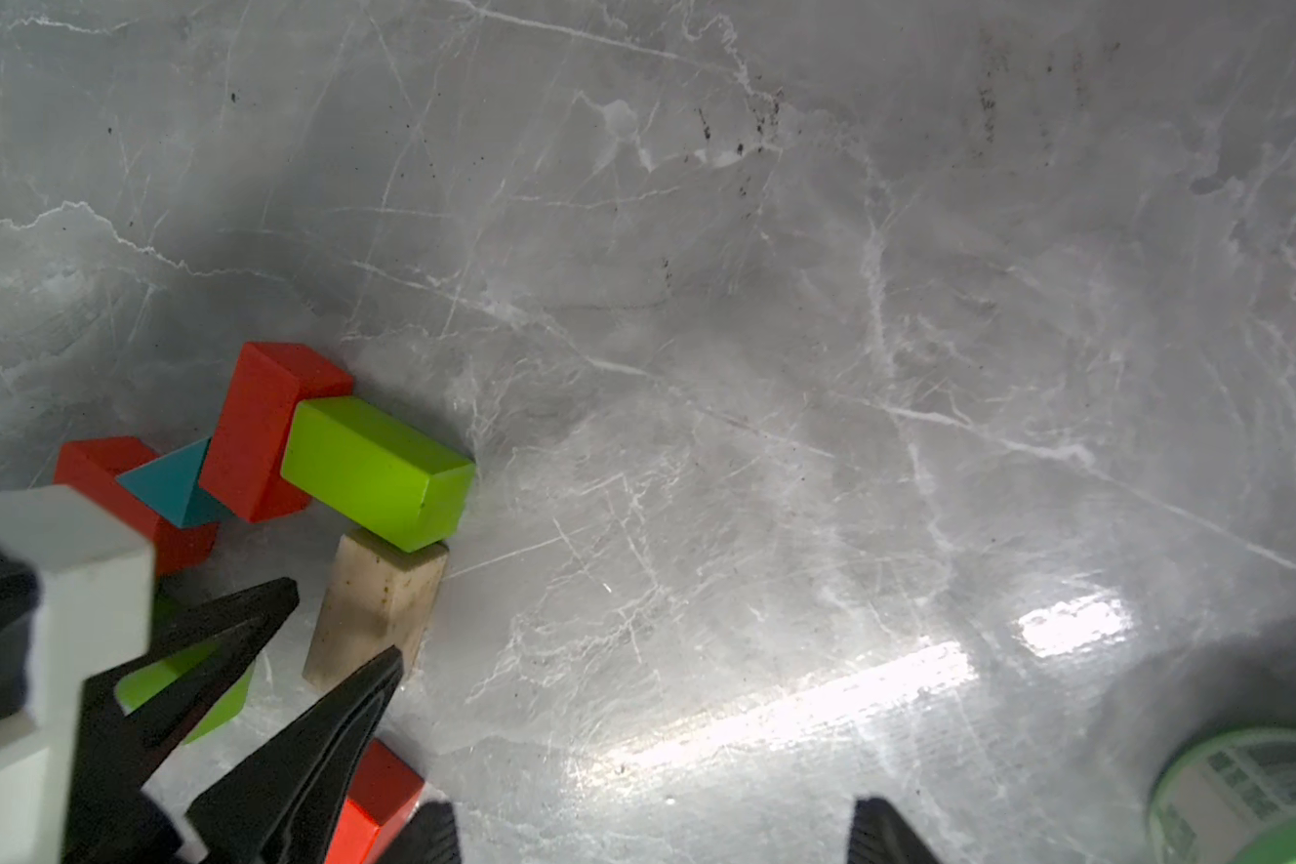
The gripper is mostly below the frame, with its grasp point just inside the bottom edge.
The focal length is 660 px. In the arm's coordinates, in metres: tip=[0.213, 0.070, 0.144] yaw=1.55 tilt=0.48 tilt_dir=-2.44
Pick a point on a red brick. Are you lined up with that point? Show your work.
Red brick: at (283, 374)
Going straight down, the gripper lands at: (757, 581)
Gap right in the picture ≈ -0.170 m
Gap up in the picture ≈ 0.065 m
Picture right, in the arm's axes = (cos(yaw), sin(yaw)) = (cos(1.55), sin(1.55)) = (0.021, 1.000)
Picture up, in the arm's axes = (-sin(yaw), cos(yaw)) = (-1.000, 0.021)
Move = gap right × picture right + gap up × picture up = -0.170 × (0.021, 1.000) + 0.065 × (-1.000, 0.021) = (-0.069, -0.169) m
New position = tip + move = (0.213, 0.070) + (-0.069, -0.169) = (0.144, -0.099) m
Length of the move = √((-0.069)² + (-0.169)²) = 0.183 m
Lined up (within 0.02 m)? 0.183 ≥ 0.02, so no
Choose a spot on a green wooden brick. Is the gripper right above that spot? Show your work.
Green wooden brick: at (393, 480)
Going straight down, the gripper lands at: (757, 581)
Gap right in the picture ≈ -0.123 m
Gap up in the picture ≈ 0.030 m
Picture right, in the arm's axes = (cos(yaw), sin(yaw)) = (cos(1.55), sin(1.55)) = (0.021, 1.000)
Picture up, in the arm's axes = (-sin(yaw), cos(yaw)) = (-1.000, 0.021)
Move = gap right × picture right + gap up × picture up = -0.123 × (0.021, 1.000) + 0.030 × (-1.000, 0.021) = (-0.033, -0.122) m
New position = tip + move = (0.213, 0.070) + (-0.033, -0.122) = (0.180, -0.052) m
Length of the move = √((-0.033)² + (-0.122)²) = 0.126 m
Lined up (within 0.02 m)? 0.126 ≥ 0.02, so no
